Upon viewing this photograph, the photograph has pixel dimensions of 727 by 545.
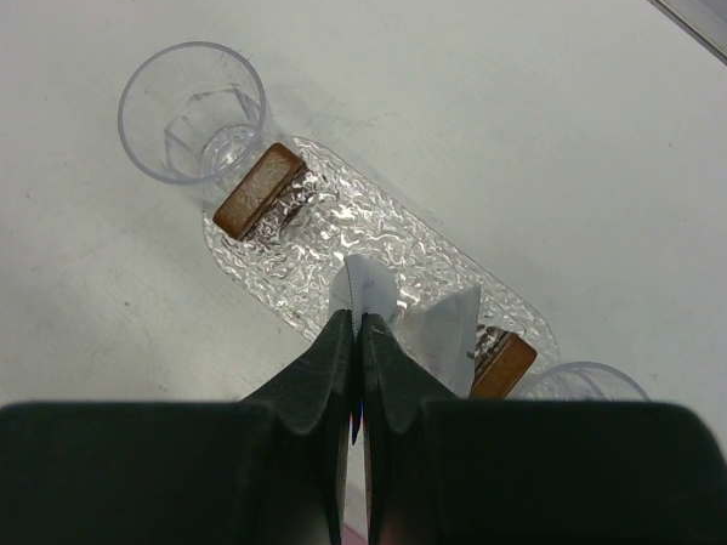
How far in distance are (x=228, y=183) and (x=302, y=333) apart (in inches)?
4.70

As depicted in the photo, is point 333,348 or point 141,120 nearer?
point 333,348

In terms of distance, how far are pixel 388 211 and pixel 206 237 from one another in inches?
5.27

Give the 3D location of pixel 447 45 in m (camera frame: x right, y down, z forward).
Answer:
(0.063, -0.171, 0.354)

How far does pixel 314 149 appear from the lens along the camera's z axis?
1.149ft

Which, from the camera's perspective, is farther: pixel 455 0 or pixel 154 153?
pixel 455 0

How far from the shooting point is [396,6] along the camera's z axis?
0.356 m

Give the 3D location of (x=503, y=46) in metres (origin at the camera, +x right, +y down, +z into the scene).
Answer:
(0.105, -0.170, 0.354)

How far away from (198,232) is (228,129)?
0.255 ft

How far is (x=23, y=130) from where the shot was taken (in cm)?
35.3

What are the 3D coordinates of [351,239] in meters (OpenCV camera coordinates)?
(-0.009, -0.024, 0.343)

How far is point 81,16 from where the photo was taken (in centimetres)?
35.7

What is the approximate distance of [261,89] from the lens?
26.3cm

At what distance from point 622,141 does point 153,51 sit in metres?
0.358

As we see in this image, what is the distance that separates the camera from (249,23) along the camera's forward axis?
0.356 meters

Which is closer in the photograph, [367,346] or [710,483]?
[710,483]

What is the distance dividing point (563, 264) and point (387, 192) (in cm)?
13.9

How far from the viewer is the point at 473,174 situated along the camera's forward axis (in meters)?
0.350

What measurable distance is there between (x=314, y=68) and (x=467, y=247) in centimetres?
17.5

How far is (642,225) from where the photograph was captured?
1.141 feet

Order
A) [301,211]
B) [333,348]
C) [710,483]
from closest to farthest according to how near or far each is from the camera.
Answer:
[710,483], [333,348], [301,211]

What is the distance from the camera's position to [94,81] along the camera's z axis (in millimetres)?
354

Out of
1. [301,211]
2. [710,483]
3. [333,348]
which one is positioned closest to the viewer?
[710,483]
